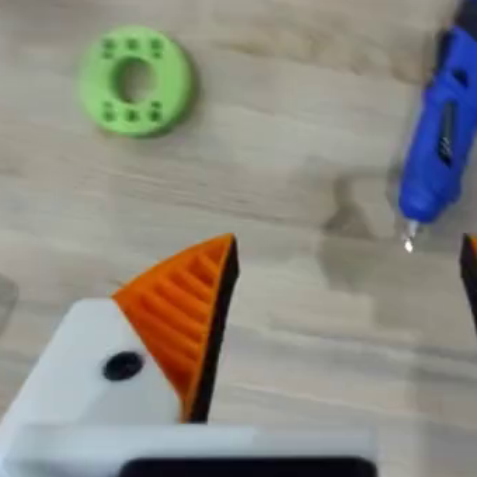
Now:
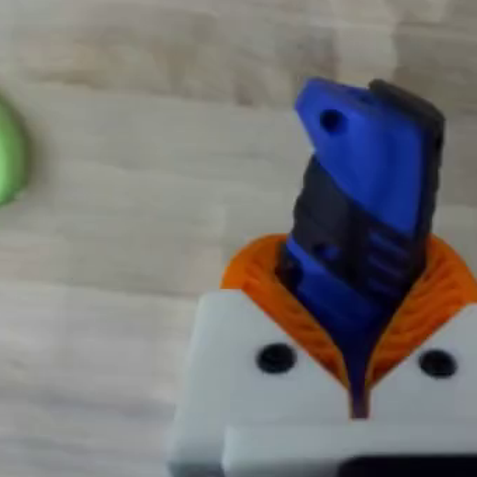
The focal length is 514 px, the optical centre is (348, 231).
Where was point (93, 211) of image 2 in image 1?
[232, 143]
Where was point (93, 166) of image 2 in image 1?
[240, 109]
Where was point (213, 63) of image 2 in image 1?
[339, 44]
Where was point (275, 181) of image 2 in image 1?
[369, 128]
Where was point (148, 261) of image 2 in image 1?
[264, 186]
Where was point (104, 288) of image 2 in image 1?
[225, 207]
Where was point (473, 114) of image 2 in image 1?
out of view
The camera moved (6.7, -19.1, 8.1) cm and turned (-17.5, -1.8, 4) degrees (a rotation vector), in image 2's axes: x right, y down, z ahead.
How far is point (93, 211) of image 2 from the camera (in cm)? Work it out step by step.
In image 1: (232, 143)
Lens distortion: small
Corrected for the turn = (232, 143) rotated by (17.5, 1.8, -4) degrees = (225, -23)
Disparity in y = -23 - 211 = -234 px
Pixels from centre = -23 - 231 = -254 px
Depth = (focal length * move down - pixels from centre * move ahead) / disparity = (514 * (-19.1) - (-254) * 8.1) / (-234) = (-9817.4 - (-2057.4)) / (-234) = -7760 / (-234) = 33.2 cm
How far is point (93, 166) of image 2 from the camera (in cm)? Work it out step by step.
In image 1: (240, 109)
Lens distortion: small
Corrected for the turn = (240, 109) rotated by (17.5, 1.8, -4) degrees = (229, -65)
Disparity in y = -65 - 166 = -231 px
Pixels from centre = -65 - 231 = -296 px
Depth = (focal length * move down - pixels from centre * move ahead) / disparity = (514 * (-19.1) - (-296) * 8.1) / (-231) = (-9817.4 - (-2397.6)) / (-231) = -7419.8 / (-231) = 32.1 cm
